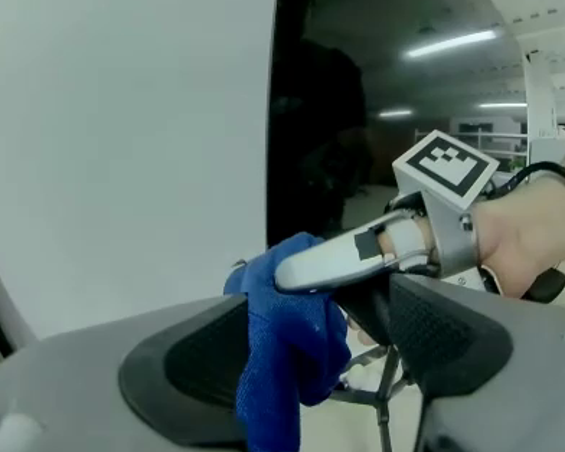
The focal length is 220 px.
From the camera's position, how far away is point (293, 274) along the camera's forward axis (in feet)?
0.487

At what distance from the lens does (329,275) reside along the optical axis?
0.473ft

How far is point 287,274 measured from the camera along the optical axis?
0.149 metres

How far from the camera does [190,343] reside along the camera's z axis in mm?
81

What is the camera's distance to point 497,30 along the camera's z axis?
0.868 metres

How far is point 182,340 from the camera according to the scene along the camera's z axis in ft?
0.255

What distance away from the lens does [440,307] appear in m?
0.068
